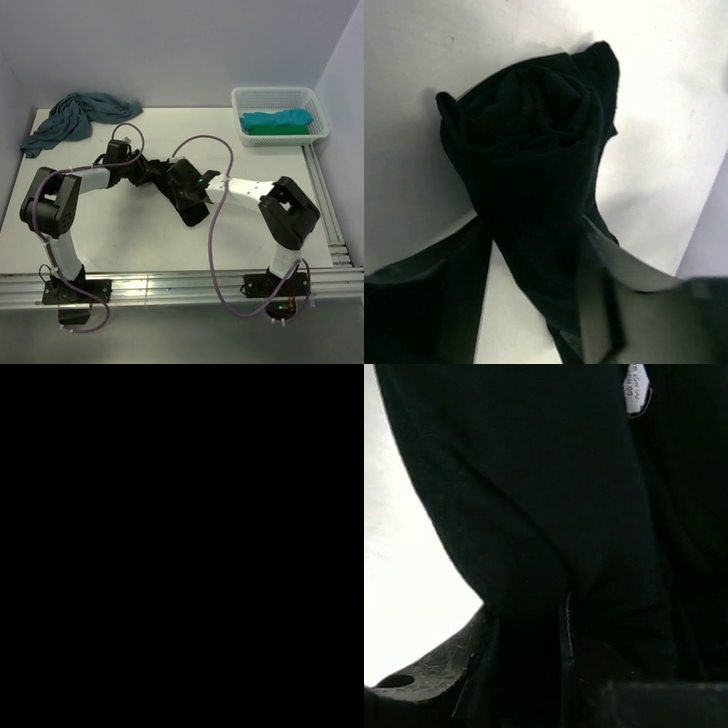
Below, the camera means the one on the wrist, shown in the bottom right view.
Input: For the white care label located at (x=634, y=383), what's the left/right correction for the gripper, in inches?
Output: Right by 1.2 in
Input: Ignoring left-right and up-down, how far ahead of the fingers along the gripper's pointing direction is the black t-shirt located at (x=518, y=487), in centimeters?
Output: Approximately 0.6 cm
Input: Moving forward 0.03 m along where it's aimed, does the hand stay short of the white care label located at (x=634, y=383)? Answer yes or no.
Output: Yes
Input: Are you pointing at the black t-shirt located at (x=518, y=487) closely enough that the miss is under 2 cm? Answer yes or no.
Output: No
